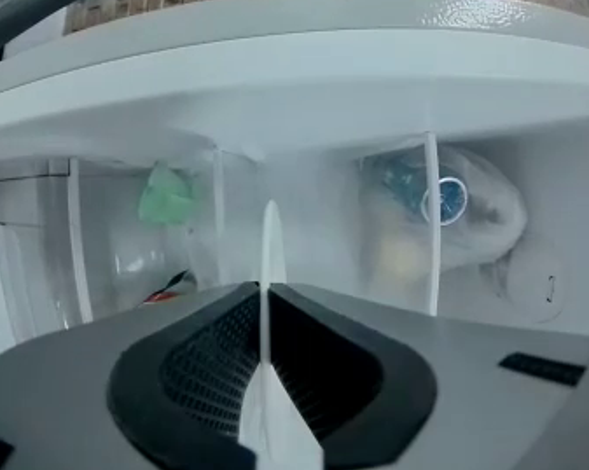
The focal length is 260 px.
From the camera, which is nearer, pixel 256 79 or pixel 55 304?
pixel 256 79

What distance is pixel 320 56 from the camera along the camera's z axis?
0.239 feet

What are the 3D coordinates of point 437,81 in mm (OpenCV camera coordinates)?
(57, -54, 83)

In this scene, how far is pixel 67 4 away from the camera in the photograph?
0.515 feet

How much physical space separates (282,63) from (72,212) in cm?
28.5

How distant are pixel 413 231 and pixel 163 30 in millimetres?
416

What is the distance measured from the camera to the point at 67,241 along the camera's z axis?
0.762ft

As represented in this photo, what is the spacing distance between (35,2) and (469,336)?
436 millimetres

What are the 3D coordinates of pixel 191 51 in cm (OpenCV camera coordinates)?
(-3.4, -5.9, 6.8)

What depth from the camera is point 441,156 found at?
12.62 inches

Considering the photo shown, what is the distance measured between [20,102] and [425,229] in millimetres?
465

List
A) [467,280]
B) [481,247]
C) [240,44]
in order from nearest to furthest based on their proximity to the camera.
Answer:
[240,44] → [481,247] → [467,280]

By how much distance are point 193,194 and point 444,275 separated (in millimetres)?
527

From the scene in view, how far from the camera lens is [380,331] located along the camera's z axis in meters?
0.078

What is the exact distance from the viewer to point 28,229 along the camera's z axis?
8.84 inches

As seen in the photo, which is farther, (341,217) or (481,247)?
(341,217)

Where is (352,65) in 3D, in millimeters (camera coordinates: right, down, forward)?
(21, -55, 75)

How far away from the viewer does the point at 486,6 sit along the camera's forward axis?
0.068 meters

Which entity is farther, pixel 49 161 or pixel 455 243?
pixel 455 243

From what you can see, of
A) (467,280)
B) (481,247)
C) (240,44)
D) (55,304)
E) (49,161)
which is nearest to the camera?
(240,44)

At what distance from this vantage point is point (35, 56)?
0.063m

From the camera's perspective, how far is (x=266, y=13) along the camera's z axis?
6.7cm

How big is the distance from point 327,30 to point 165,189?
38.6 centimetres
